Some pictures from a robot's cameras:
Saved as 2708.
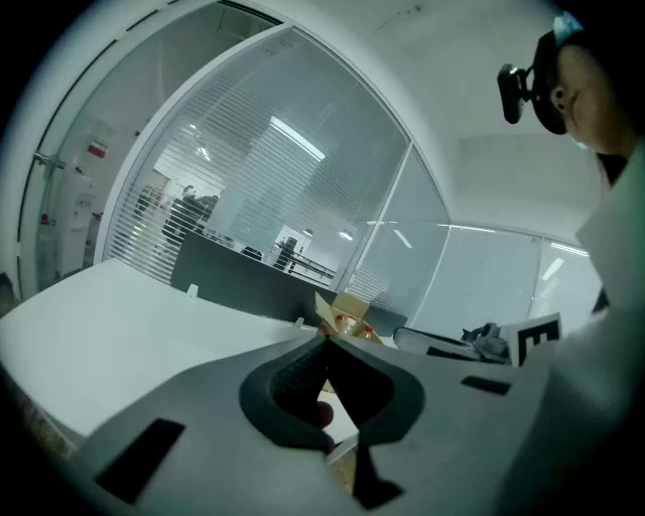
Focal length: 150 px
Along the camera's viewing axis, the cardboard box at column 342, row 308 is 27.8 in out.
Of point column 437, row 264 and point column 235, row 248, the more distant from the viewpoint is point column 437, row 264.
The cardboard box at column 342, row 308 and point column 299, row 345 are 25.8 in apart.
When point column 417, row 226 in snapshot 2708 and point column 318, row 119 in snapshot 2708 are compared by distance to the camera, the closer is point column 318, row 119 in snapshot 2708.
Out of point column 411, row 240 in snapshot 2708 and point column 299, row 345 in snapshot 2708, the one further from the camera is point column 411, row 240 in snapshot 2708.
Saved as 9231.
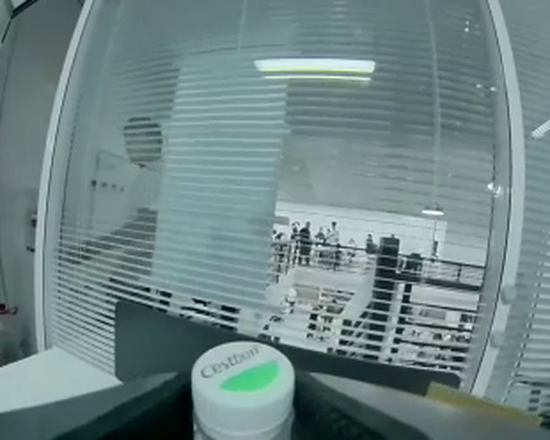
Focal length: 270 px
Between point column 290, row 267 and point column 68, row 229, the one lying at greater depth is point column 68, row 229.
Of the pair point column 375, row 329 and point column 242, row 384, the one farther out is point column 375, row 329.
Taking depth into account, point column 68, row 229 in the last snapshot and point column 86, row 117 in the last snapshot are 14.7 in apart.
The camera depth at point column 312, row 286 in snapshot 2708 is 31.0 in.
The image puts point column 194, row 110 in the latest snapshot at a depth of 25.4 in.
